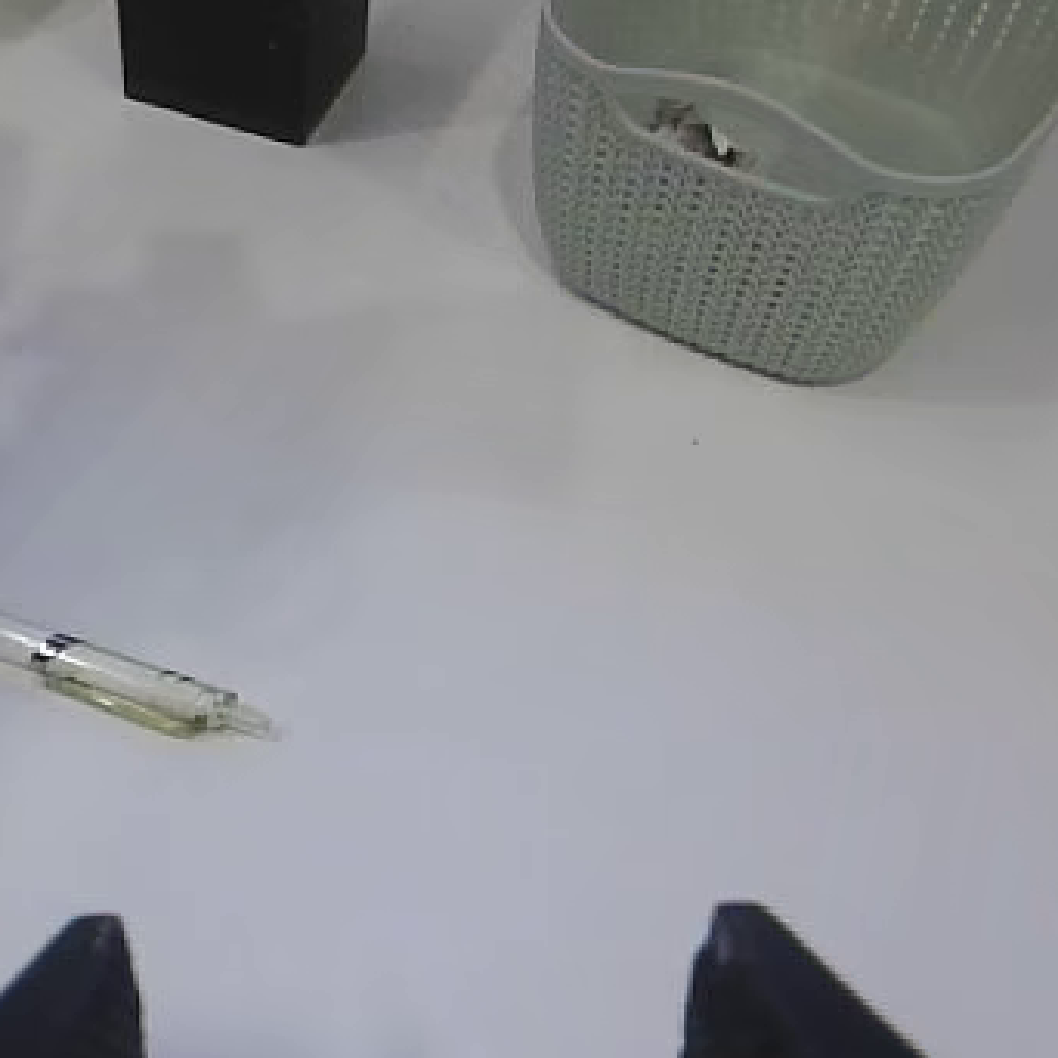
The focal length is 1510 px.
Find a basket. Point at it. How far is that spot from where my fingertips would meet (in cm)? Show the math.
Where the fingertips would meet: at (408, 952), depth ≈ 12.1 cm
Basket: at (784, 137), depth ≈ 43.1 cm
Forward = object depth - fingertip depth = 43.1 - 12.1 = 31.0 cm
Right of the fingertips ≈ 10.3 cm
Down from the fingertips ≈ -16.6 cm
Straight-line distance = √(forward² + right² + down²) = √(31.0² + 10.3² + (-16.6)²) = 36.6 cm
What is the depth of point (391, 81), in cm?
58.2
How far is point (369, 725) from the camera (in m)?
0.402
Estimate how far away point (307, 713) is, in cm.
40.3
